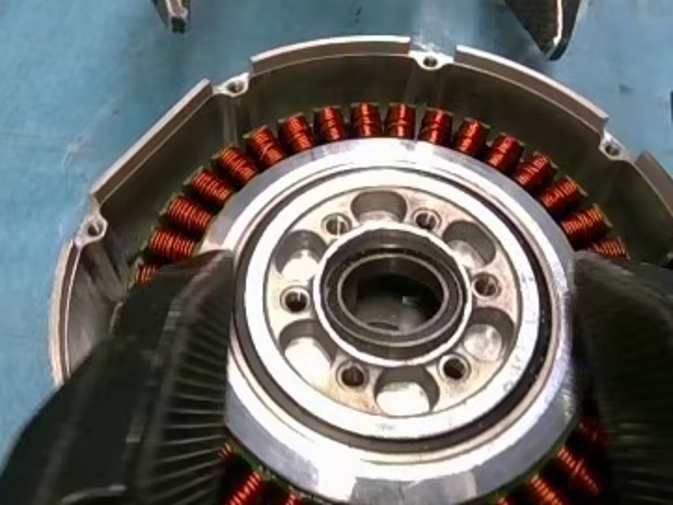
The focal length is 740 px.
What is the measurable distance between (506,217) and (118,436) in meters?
0.071

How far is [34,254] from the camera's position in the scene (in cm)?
14.5

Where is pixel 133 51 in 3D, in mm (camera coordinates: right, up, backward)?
(-49, 49, -175)

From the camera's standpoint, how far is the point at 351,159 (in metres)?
0.117

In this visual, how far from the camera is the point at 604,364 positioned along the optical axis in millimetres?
94

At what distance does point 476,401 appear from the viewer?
9.9cm

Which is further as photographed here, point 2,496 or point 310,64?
point 310,64

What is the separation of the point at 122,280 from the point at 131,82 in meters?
0.072

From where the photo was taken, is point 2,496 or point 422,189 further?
point 422,189

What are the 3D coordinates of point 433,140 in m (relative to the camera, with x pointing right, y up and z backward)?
(0.016, 0.019, -0.122)

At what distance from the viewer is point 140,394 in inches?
2.68

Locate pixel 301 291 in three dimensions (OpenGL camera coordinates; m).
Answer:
(-0.005, -0.006, -0.108)

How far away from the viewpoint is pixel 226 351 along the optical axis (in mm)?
94

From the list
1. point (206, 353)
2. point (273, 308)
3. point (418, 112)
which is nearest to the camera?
point (206, 353)

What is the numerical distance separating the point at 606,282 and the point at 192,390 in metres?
0.053

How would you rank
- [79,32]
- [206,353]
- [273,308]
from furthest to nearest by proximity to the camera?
1. [79,32]
2. [273,308]
3. [206,353]

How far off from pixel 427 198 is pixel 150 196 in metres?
0.044

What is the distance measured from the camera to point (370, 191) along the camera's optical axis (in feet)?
0.375

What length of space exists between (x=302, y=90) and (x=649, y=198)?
0.059m

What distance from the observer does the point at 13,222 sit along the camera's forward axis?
0.487 ft

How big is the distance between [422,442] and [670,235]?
0.051m

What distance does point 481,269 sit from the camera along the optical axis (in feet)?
0.359

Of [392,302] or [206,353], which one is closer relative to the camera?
[206,353]
